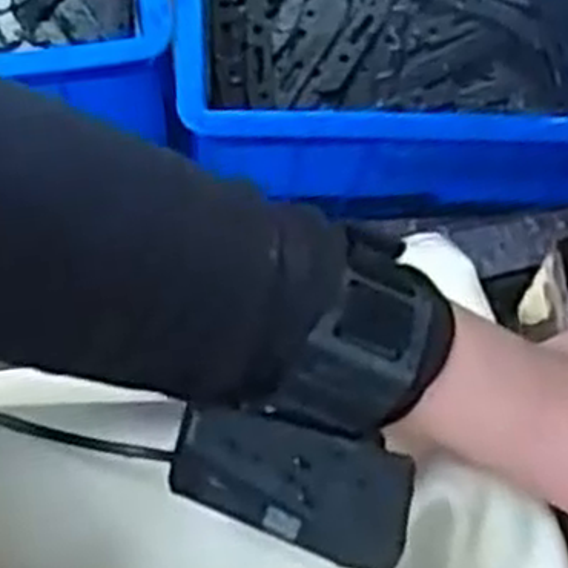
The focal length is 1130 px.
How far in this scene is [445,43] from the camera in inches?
27.42

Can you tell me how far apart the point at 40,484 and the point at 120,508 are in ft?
0.090

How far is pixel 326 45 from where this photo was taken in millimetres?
676

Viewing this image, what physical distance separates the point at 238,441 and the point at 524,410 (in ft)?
0.297

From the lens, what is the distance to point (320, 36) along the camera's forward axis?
677 mm

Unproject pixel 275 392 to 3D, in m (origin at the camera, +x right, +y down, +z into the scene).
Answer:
(-0.003, 0.032, 0.348)

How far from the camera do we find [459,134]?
1.789ft

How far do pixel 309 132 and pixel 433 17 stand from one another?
0.661 ft

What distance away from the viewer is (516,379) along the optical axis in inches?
14.28

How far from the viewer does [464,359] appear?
1.175ft

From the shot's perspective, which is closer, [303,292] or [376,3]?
[303,292]

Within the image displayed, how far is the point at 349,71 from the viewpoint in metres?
0.681

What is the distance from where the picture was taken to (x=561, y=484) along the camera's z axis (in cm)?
36.8

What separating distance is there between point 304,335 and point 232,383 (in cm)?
2.6

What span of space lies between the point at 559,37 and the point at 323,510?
0.449m

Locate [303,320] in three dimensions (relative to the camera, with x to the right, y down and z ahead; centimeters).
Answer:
(0.6, 1.0, 34.0)

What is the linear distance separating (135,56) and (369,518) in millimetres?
290

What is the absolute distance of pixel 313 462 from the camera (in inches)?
13.15

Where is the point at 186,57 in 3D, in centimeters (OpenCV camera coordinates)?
(-4.9, -11.3, 55.1)
